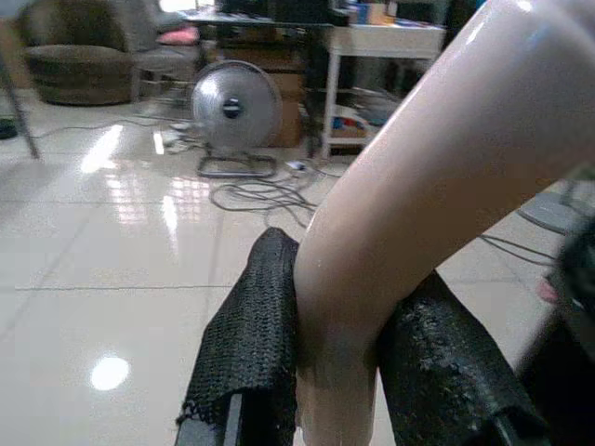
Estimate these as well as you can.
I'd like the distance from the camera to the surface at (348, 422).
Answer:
around 3 in
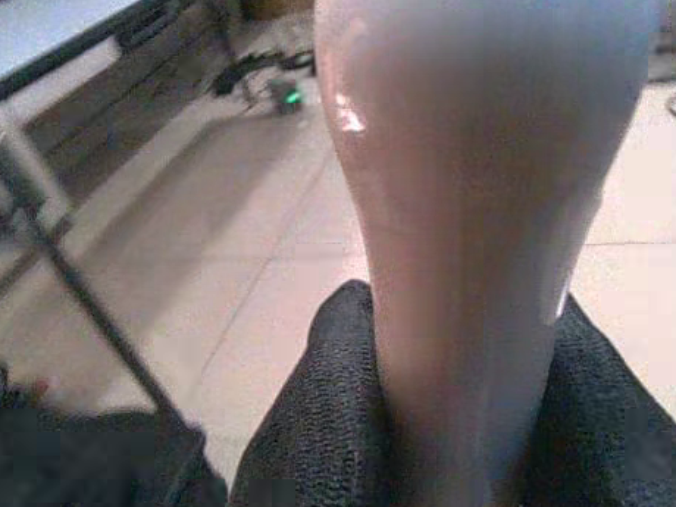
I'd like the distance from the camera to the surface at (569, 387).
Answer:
around 3 in
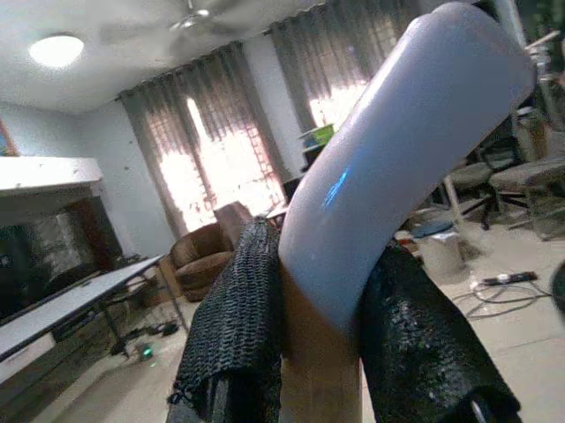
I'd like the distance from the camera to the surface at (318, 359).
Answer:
around 3 in
